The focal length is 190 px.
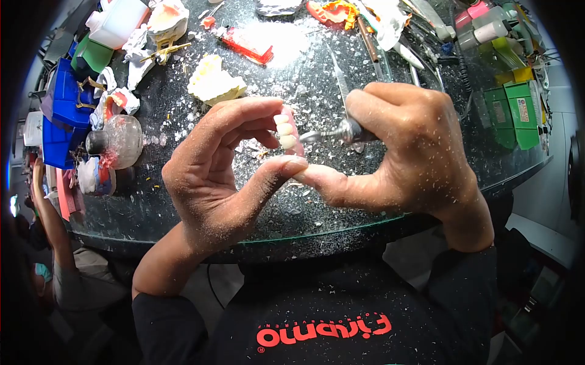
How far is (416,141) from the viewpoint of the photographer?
0.082 m

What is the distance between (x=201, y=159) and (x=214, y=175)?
0.041 m

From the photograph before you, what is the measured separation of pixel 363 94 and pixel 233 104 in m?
0.079

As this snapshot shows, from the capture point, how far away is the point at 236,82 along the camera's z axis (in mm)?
173

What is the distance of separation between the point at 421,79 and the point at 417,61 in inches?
1.36

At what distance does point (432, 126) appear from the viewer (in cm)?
7.9

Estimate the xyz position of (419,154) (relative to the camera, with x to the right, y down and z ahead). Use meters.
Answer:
(0.066, -0.013, 0.085)

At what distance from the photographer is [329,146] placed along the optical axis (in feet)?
0.668

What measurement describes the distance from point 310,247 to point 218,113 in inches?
7.40

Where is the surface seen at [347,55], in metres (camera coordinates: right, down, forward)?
(0.060, -0.150, 0.187)

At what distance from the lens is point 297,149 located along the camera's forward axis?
0.110m

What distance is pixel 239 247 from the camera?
0.727 ft

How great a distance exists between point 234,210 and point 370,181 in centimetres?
8.6

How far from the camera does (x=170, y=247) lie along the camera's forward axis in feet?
0.484

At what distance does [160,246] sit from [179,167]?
0.462 feet

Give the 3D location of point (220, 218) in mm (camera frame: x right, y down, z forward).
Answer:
(-50, 26, 112)

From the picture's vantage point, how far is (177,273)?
16.1 cm

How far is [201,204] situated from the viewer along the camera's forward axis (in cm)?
10.6
